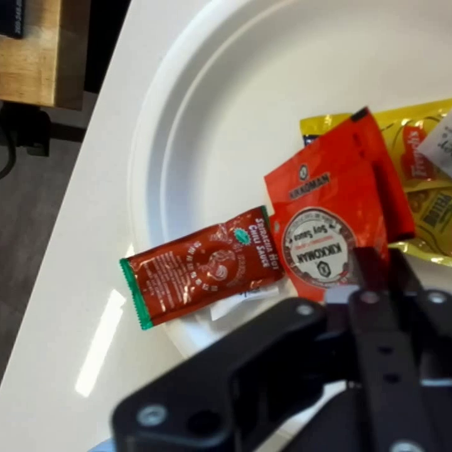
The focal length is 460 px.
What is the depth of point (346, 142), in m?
0.17
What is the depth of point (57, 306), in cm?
28.0
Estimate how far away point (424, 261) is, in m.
0.21
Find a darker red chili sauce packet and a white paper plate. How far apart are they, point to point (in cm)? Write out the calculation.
Darker red chili sauce packet: pixel (219, 262), depth ≈ 22.4 cm
White paper plate: pixel (272, 63), depth ≈ 21.7 cm
Gap across the image ≈ 9.8 cm
Depth gap = 22.4 - 21.7 = 0.7 cm
Distance = √(gap across the image² + depth gap²) = √(9.8² + 0.7²) = 9.8 cm
